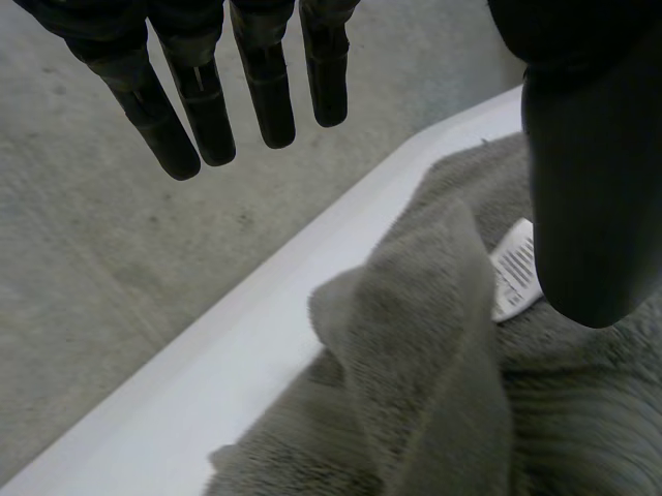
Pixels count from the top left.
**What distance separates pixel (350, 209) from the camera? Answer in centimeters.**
62.5

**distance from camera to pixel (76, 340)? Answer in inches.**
20.3

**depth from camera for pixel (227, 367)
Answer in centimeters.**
37.2

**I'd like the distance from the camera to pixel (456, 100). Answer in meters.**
0.975

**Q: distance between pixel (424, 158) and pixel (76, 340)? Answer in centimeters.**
53.7

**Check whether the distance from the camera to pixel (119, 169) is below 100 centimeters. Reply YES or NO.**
YES

